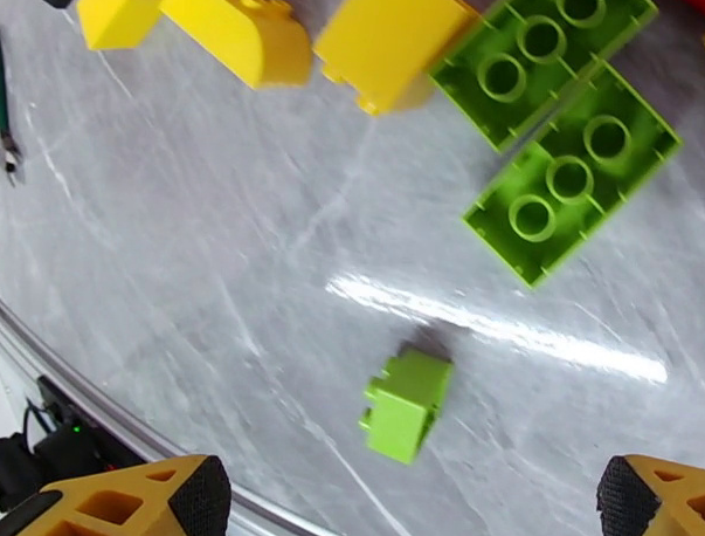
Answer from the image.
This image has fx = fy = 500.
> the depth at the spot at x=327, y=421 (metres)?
Approx. 0.235 metres.
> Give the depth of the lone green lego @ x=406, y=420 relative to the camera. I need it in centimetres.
Approx. 17.1 centimetres.
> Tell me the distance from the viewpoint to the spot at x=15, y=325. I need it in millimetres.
Approx. 444 millimetres.
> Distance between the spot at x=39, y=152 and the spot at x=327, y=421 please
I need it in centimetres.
Approx. 28.1 centimetres.
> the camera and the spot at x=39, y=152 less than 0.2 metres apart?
No.
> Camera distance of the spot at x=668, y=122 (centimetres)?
Approx. 12.4 centimetres.
